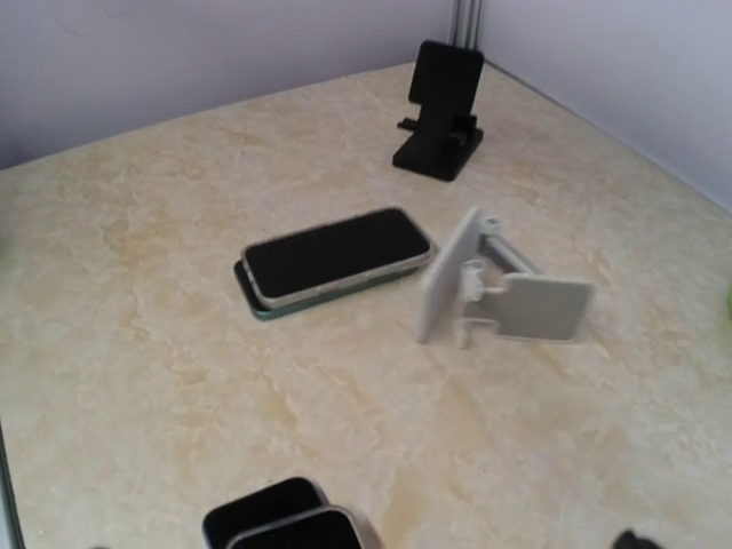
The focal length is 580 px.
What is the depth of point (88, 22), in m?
0.600
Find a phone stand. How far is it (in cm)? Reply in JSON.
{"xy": [446, 137], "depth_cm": 58.4}
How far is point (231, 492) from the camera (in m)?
0.340
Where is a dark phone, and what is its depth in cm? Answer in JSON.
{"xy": [324, 528], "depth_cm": 30.2}
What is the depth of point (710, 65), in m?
0.561
